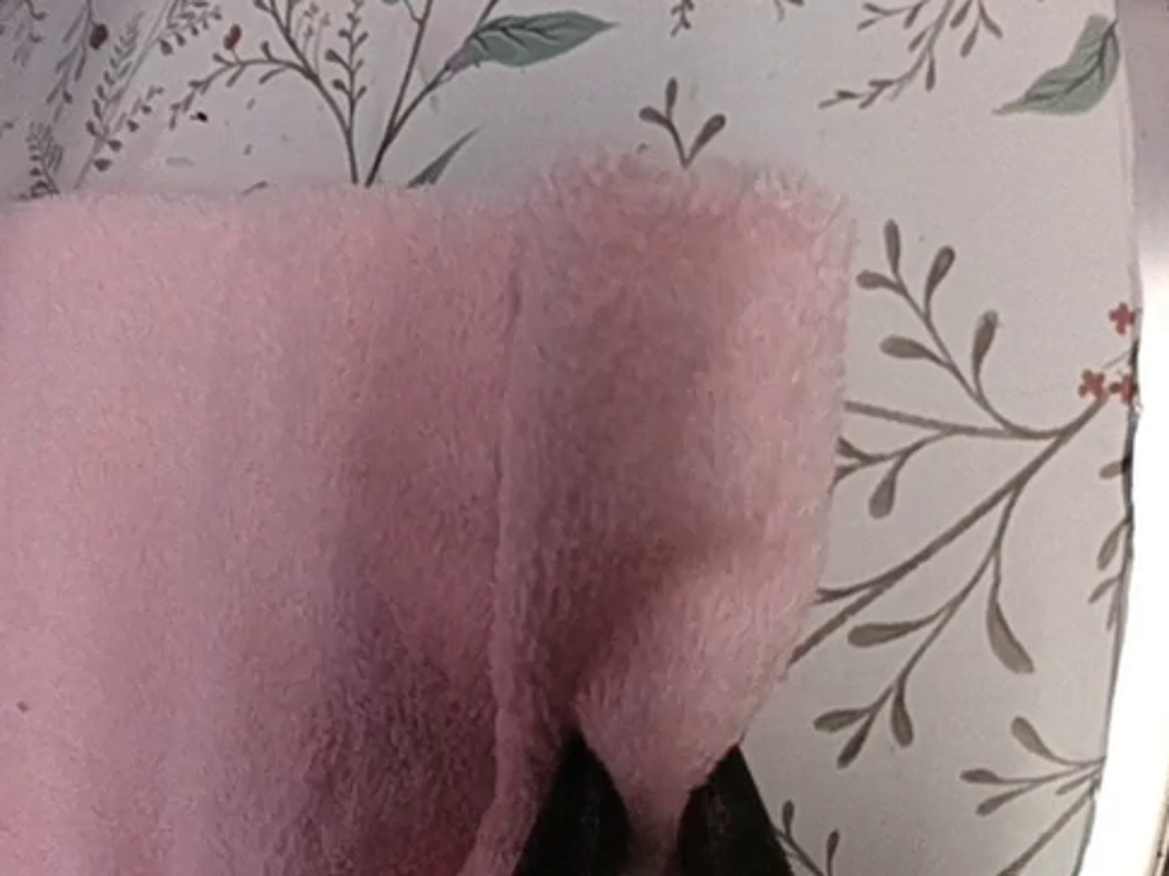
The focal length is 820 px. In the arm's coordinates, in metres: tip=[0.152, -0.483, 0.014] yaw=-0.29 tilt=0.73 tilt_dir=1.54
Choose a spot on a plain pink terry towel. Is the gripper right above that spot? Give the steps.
Plain pink terry towel: at (308, 505)
Spot straight below the gripper: (653, 774)
Gap right in the picture ≈ -0.053 m
Gap up in the picture ≈ 0.035 m
Picture right, in the arm's axes = (cos(yaw), sin(yaw)) = (cos(-0.29), sin(-0.29)) = (0.958, -0.286)
Picture up, in the arm's axes = (-sin(yaw), cos(yaw)) = (0.286, 0.958)
Move = gap right * picture right + gap up * picture up = -0.053 * (0.958, -0.286) + 0.035 * (0.286, 0.958) = (-0.041, 0.049) m
Goal = tip + move = (0.152, -0.483) + (-0.041, 0.049) = (0.111, -0.434) m
Distance to move = sqrt((-0.041)^2 + 0.049^2) = 0.064 m
Lined up (within 0.02 m)? 0.064 >= 0.02, so no
